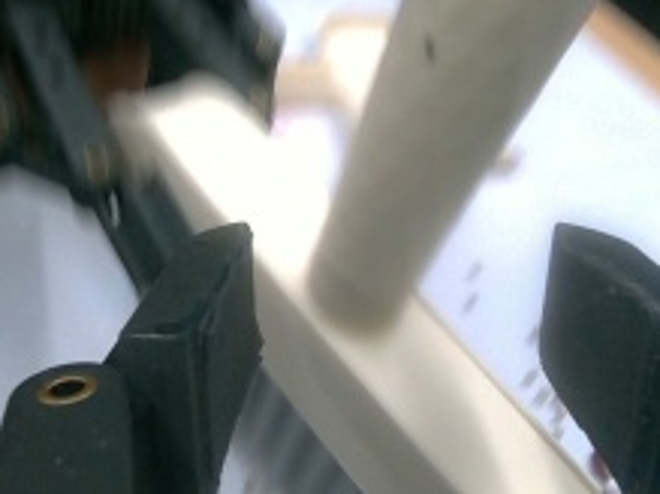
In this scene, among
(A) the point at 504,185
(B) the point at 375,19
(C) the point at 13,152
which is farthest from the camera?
(B) the point at 375,19

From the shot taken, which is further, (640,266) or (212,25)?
(212,25)

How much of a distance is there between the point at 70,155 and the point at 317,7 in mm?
423

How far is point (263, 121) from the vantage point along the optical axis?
0.180 meters

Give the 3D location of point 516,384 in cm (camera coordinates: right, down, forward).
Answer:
(8.7, 6.4, 30.3)

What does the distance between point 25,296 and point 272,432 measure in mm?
130

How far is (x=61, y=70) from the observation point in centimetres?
15.7

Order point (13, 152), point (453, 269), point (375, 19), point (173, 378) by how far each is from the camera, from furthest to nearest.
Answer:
point (375, 19)
point (453, 269)
point (13, 152)
point (173, 378)

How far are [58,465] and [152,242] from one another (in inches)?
3.76

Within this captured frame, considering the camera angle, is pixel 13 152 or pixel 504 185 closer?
pixel 13 152

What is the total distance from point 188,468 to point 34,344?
23.6 centimetres

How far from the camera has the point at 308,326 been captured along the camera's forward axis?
131 millimetres

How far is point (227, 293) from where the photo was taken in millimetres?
83

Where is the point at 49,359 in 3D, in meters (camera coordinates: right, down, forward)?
(-0.118, 0.048, 0.279)

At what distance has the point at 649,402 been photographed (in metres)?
0.077

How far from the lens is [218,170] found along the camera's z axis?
160mm

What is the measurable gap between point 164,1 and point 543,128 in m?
0.343

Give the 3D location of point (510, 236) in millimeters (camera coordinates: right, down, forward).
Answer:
(104, -6, 375)

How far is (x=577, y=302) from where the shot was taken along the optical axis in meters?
0.093

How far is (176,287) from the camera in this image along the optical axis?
0.268ft

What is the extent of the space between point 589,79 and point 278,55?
0.406m

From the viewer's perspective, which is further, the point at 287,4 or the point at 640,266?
the point at 287,4

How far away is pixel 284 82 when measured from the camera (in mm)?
418
